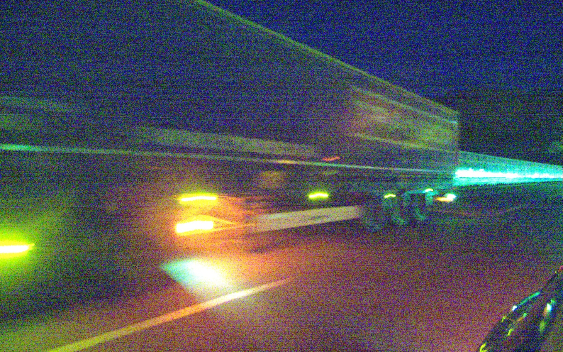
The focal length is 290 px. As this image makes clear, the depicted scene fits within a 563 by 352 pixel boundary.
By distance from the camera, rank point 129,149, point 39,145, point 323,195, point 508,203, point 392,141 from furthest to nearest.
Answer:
point 508,203 > point 392,141 > point 323,195 > point 129,149 > point 39,145

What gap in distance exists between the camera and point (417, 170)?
8.74 m

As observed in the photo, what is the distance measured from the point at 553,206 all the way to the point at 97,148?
62.7 feet

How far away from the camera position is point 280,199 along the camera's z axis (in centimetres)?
602

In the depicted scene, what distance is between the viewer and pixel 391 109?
782cm

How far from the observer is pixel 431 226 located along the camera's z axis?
8.47m

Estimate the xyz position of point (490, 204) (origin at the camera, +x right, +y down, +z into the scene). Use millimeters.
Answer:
(10880, 1573, 14860)

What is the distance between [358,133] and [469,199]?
15067mm

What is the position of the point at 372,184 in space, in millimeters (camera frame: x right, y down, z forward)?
(2363, 279, 7236)

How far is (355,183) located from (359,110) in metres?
1.68

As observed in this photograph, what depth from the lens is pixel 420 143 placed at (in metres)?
8.97

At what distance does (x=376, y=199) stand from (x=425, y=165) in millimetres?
2906

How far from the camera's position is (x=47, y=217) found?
10.6 feet

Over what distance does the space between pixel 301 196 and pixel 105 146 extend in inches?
148

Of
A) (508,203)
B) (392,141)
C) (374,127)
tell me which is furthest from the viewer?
(508,203)

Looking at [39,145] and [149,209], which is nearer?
[39,145]

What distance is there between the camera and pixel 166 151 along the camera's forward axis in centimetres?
389

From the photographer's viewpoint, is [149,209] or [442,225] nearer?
[149,209]

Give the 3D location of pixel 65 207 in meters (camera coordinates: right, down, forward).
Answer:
(-3.16, 0.50, 4.33)

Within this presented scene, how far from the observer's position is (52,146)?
311 cm

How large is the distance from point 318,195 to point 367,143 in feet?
5.84

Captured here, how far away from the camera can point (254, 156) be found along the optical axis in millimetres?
4823
